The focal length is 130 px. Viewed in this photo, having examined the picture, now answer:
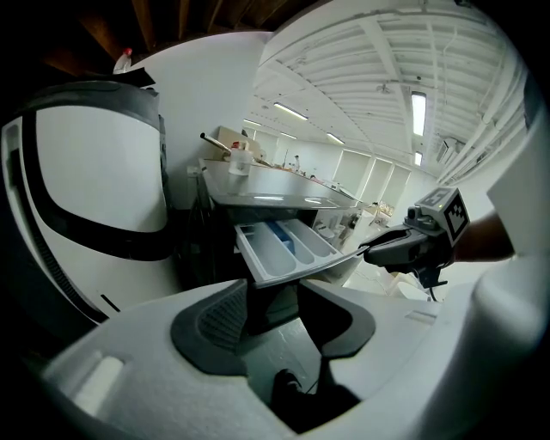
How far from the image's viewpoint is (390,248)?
0.143m

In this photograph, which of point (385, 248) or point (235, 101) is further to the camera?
point (235, 101)

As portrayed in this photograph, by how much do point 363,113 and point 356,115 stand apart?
33.5cm

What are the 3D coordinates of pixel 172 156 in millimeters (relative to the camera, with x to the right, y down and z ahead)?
(-1074, -639, 1092)

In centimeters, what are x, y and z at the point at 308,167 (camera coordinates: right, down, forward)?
(159.6, -229.7, 563.1)

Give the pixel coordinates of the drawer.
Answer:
(284, 245)

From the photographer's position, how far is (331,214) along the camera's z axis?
12.35 inches

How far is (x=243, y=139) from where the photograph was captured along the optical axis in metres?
1.390

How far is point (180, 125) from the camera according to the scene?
0.970 metres

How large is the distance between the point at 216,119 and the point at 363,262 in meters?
3.142

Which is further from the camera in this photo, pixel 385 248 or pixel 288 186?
pixel 288 186

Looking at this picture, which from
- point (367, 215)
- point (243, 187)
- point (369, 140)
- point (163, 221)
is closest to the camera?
point (243, 187)

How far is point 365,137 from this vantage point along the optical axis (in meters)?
3.633

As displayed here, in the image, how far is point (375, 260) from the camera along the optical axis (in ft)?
0.522

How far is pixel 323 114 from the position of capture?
3.222 meters

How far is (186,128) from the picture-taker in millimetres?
1030

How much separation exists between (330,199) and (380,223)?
5500 millimetres

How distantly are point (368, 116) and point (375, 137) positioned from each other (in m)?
1.461
